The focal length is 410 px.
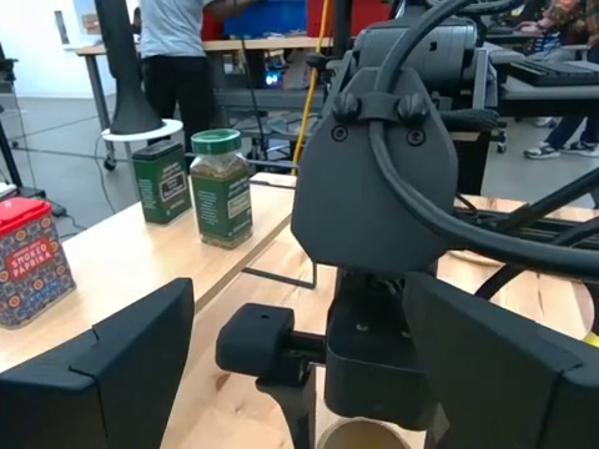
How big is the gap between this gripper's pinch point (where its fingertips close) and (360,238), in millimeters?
50

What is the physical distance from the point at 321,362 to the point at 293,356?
16mm

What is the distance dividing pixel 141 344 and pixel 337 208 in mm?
97

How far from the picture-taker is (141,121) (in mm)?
1855

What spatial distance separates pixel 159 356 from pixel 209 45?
2.510 meters

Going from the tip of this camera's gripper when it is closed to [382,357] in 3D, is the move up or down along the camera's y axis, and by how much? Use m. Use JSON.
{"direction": "down", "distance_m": 0.035}

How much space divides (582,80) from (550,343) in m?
1.182

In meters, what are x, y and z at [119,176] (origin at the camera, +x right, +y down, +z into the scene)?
(-1.469, -0.391, 3.171)

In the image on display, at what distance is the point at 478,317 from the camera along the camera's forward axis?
0.261 feet

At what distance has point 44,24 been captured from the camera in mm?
4691

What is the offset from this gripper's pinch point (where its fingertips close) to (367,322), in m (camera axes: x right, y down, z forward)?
(0.030, 0.025, 0.078)

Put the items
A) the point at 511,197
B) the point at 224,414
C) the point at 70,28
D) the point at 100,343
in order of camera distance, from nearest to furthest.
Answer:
the point at 100,343
the point at 224,414
the point at 511,197
the point at 70,28

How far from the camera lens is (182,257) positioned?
0.381 m

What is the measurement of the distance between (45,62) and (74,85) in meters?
0.423

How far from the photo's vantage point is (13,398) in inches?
1.64

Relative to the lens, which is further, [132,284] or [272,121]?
[272,121]

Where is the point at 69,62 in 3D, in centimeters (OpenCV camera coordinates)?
(-293.3, -206.1, 489.2)

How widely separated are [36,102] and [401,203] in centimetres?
613.2

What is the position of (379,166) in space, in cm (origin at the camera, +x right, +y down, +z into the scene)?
(2.8, -2.1, 14.8)

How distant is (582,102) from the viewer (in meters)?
0.972

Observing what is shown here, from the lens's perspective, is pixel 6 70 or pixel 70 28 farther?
pixel 70 28

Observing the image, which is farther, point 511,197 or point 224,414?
point 511,197

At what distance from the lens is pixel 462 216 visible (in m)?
0.729

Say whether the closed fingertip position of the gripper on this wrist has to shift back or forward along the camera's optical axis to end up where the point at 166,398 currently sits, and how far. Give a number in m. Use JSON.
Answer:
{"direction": "back", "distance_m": 0.024}

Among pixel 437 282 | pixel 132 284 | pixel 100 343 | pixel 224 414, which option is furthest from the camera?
pixel 224 414

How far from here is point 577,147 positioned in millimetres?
3338

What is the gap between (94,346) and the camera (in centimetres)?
6.6
